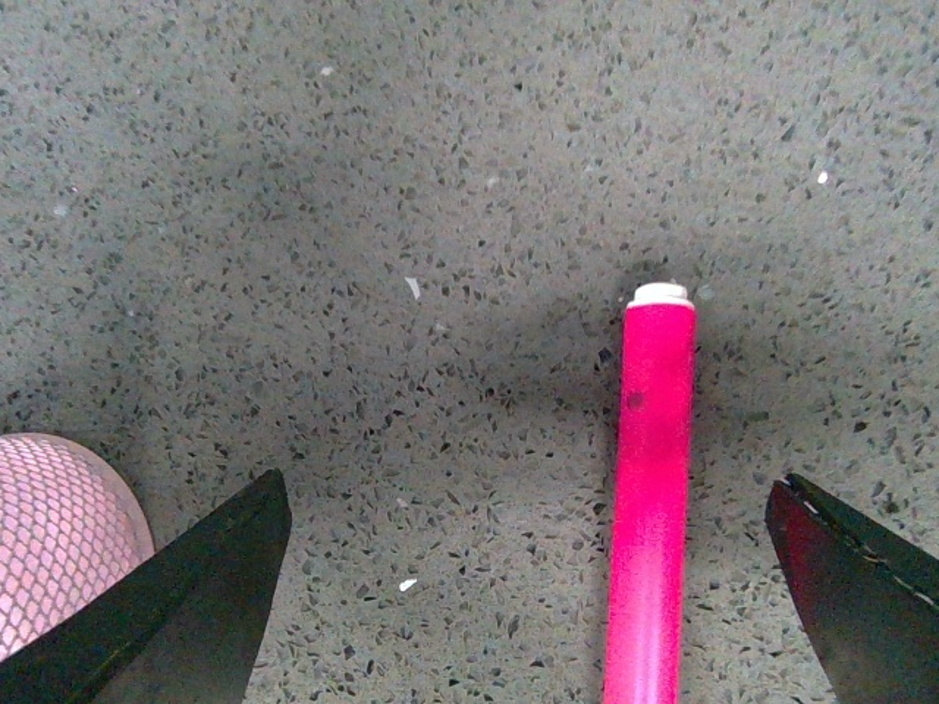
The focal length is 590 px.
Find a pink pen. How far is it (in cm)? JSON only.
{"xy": [647, 558], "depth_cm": 11.6}
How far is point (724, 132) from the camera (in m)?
0.137
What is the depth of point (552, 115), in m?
0.144
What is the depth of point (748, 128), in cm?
13.7
